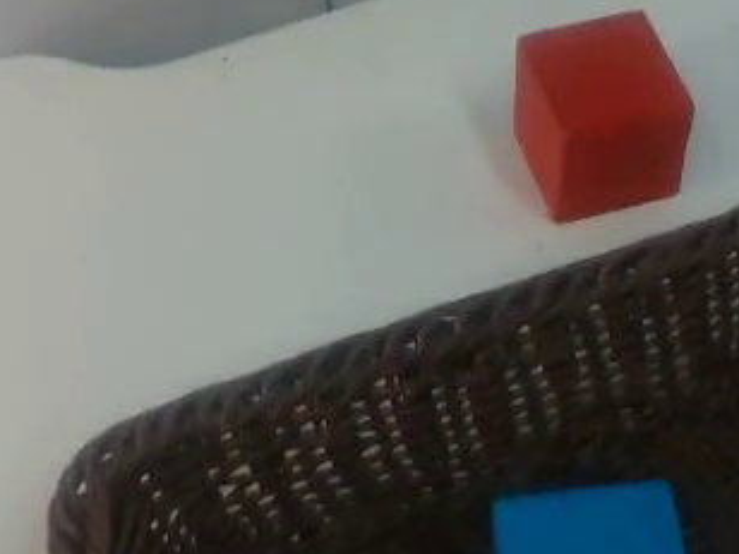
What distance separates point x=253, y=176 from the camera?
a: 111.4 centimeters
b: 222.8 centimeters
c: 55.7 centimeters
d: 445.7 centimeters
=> c
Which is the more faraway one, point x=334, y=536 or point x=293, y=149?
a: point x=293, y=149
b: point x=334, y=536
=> a
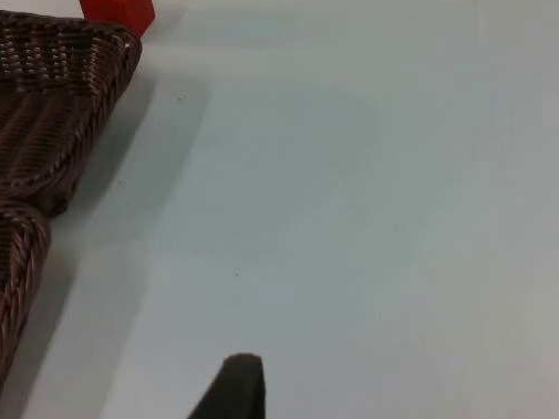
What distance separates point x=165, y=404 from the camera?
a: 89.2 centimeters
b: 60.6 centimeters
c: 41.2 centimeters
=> c
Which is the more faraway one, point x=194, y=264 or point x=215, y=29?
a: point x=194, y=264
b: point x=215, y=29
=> b
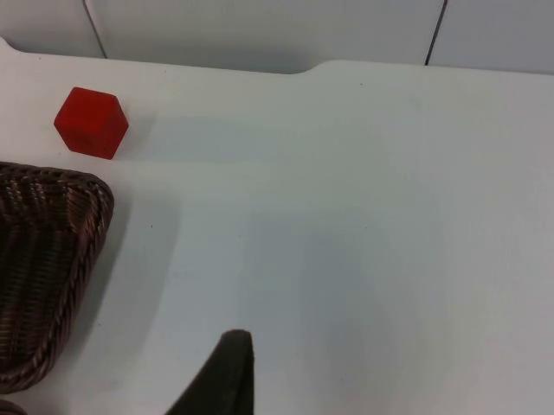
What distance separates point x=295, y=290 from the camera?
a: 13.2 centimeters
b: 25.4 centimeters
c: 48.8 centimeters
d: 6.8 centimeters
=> c
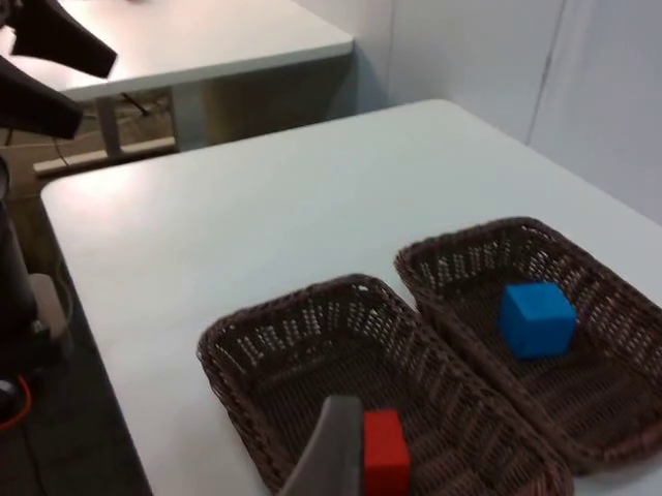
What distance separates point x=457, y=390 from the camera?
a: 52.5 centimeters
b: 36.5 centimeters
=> a
